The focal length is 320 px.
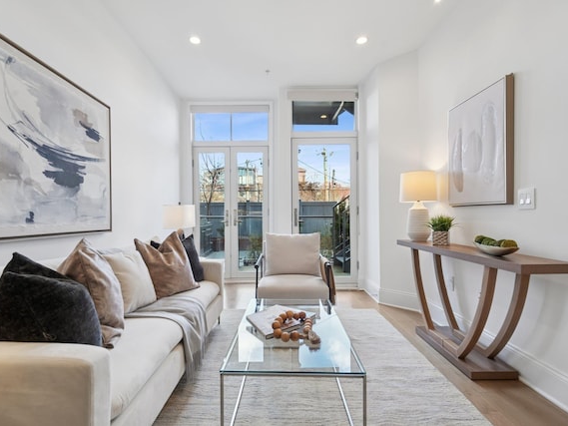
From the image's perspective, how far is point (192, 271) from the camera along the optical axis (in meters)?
2.77

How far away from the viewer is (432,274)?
134 inches

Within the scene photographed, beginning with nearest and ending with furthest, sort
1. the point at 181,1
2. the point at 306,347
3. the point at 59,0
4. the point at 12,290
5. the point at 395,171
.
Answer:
the point at 12,290, the point at 306,347, the point at 59,0, the point at 181,1, the point at 395,171

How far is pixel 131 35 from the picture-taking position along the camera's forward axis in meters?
3.22

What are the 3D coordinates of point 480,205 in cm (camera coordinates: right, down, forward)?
(158, -6, 260)

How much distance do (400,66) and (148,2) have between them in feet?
9.25

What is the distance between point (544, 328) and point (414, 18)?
9.34 feet

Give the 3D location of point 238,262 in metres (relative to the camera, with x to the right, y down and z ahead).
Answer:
(-0.77, 0.84, 5.26)

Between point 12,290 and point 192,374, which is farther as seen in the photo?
point 192,374

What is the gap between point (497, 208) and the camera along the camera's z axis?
243cm

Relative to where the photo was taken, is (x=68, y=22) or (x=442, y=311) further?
(x=442, y=311)

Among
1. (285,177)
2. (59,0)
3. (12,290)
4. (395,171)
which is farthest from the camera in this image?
(285,177)

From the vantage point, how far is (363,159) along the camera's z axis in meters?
4.65

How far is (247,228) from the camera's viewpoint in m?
5.26

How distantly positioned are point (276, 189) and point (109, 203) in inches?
105

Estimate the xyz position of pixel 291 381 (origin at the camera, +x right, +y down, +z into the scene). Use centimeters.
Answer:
(5, 112, 210)

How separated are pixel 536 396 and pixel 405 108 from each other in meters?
3.02

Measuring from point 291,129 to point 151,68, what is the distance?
2086mm

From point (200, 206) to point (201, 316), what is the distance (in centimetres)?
324

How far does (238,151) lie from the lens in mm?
5215

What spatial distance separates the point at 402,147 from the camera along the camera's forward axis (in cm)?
385

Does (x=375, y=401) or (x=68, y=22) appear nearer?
(x=375, y=401)

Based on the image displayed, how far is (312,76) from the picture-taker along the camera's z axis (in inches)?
170
